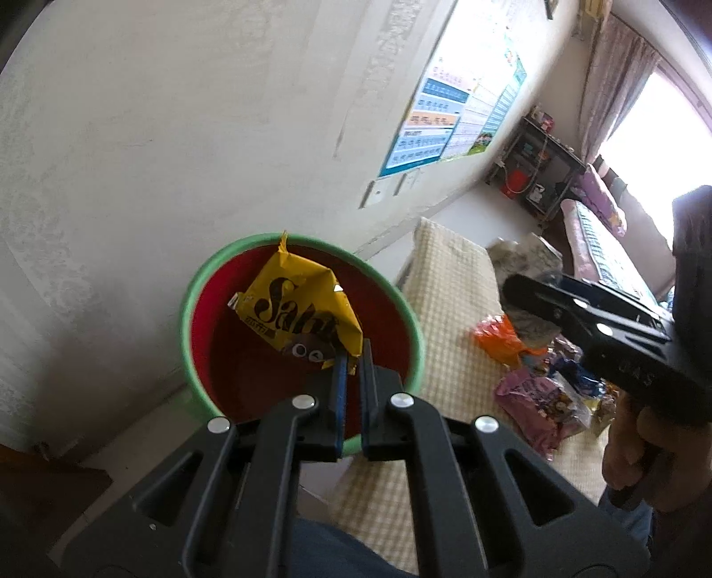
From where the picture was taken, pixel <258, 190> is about 38.4 cm away.
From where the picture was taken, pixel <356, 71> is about 33.2 cm away.
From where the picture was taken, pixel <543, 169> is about 195.2 cm away.
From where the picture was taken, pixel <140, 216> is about 24.3 cm away.
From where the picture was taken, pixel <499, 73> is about 70.4 cm away.
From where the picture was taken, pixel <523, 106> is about 144.1 cm away.
